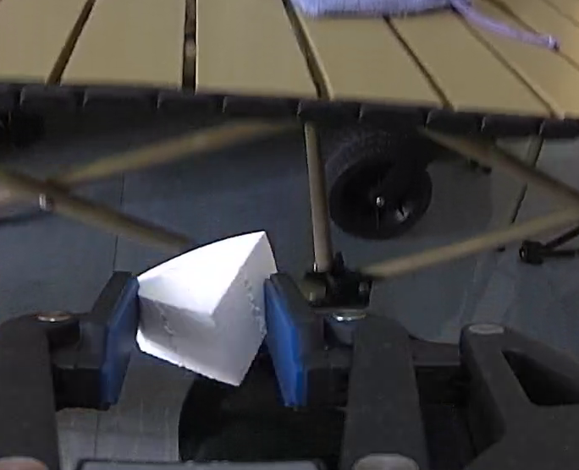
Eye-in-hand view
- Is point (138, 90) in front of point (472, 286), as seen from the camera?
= Yes.
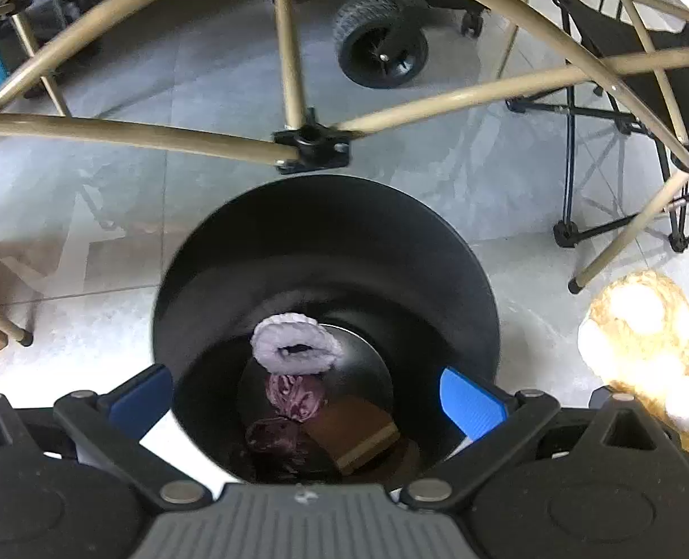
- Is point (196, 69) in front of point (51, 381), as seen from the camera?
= No.
